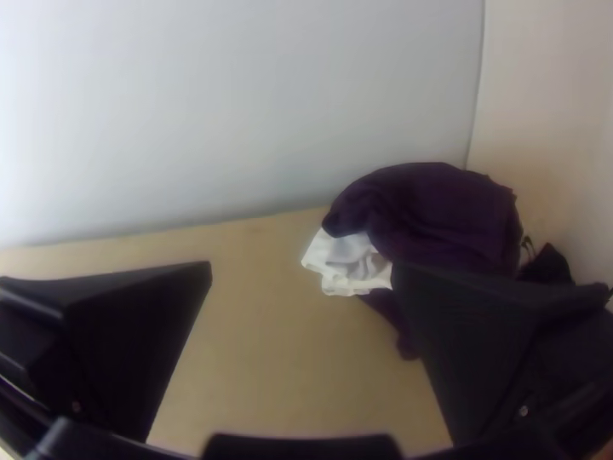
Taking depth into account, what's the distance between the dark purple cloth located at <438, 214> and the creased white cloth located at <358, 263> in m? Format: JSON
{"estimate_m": 0.112}
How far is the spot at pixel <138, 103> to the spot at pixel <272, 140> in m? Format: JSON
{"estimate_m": 0.299}
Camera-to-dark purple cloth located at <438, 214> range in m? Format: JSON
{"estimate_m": 0.297}
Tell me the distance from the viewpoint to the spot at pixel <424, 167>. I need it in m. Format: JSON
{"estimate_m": 0.355}
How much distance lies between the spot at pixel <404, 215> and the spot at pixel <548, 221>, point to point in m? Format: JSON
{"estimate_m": 1.344}
